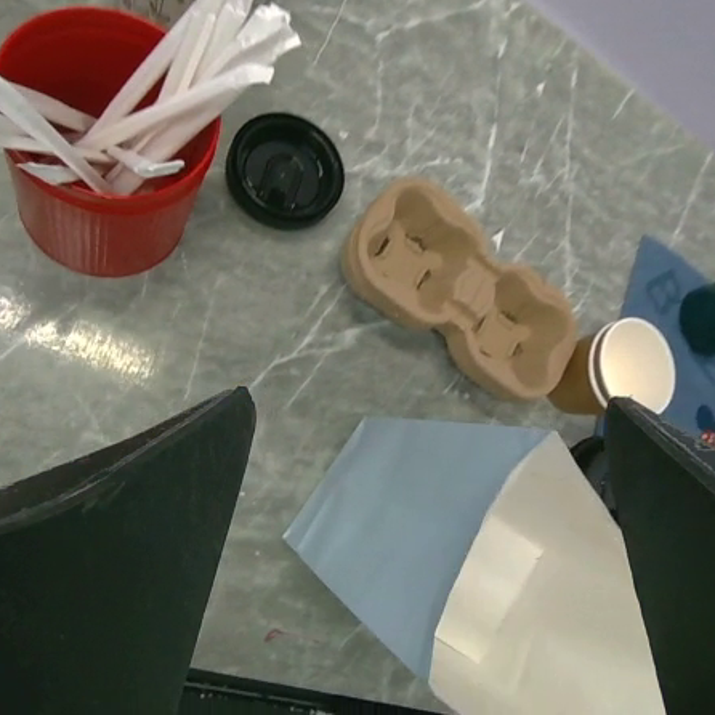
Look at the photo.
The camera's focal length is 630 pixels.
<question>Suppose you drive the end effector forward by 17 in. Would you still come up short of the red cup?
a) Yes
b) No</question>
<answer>b</answer>
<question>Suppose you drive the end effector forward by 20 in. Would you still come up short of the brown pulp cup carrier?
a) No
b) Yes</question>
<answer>a</answer>
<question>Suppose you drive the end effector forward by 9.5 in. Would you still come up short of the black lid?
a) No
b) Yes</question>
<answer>b</answer>
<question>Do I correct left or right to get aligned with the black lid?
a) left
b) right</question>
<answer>a</answer>
